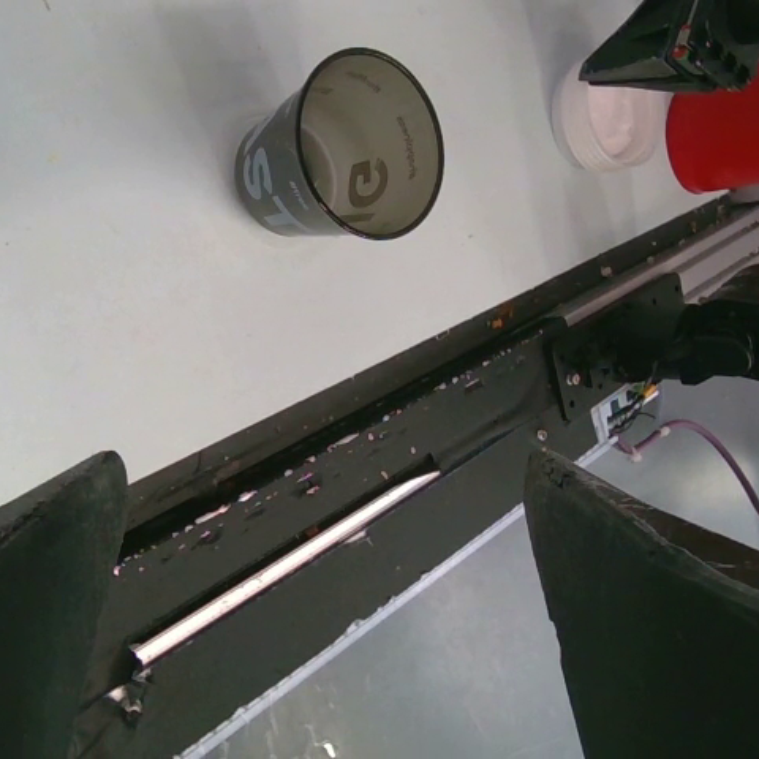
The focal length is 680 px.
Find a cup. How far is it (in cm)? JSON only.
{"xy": [339, 162], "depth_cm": 39.6}
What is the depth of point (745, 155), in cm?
58.7
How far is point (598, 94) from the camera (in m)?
0.515
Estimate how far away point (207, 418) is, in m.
0.382
